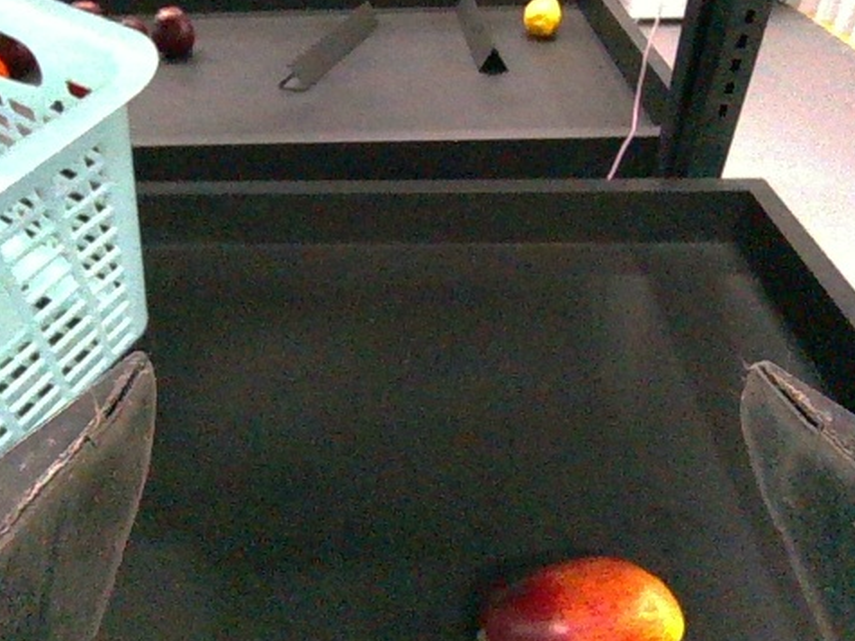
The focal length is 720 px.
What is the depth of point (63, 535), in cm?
7.5
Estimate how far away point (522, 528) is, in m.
0.508
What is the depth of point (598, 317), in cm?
70.4
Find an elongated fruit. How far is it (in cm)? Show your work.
Pixel: (587, 602)
Edge pixels: (492, 603), (677, 603)
Size in the image = 677 - 492 = 185 px
True size ≈ 11.1 cm
Distance from the camera = focal length × true size / size in the image = 720 × 11.1 / 185 = 43.2 cm
